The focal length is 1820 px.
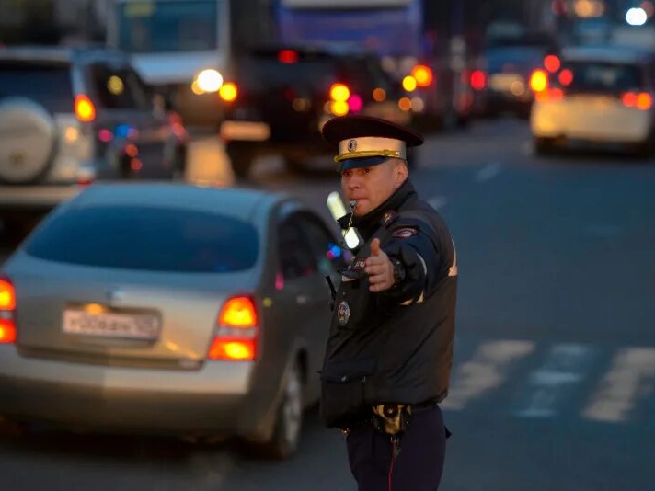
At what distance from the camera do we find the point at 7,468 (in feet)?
27.6

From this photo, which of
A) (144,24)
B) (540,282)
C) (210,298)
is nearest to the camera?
(210,298)

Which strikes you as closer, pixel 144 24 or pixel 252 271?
pixel 252 271

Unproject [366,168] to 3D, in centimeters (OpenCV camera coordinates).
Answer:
(11, -22, 513)

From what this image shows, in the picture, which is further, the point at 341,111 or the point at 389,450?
the point at 341,111

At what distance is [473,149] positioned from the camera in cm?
3336

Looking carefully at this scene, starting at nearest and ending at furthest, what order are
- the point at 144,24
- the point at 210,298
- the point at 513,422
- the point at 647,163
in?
the point at 210,298 → the point at 513,422 → the point at 647,163 → the point at 144,24

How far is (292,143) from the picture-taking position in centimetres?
2503

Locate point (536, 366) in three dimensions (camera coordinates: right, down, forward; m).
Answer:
(1.35, 0.78, 11.74)

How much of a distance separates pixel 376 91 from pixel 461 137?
1191cm

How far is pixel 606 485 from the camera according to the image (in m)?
8.47

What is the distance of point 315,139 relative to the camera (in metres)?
24.8

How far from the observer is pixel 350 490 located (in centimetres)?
816

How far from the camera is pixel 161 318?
8254 millimetres

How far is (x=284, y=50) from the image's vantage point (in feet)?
82.7

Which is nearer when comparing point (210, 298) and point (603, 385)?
point (210, 298)

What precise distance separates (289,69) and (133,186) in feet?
51.6

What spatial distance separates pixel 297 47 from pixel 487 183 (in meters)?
3.26

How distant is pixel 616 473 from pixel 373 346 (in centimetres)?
389

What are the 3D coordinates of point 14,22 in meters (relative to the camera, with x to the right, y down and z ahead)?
(-7.84, -5.58, 45.57)

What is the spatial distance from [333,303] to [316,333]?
4093 mm

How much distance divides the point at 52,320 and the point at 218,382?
82 centimetres

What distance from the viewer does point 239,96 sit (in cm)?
2522
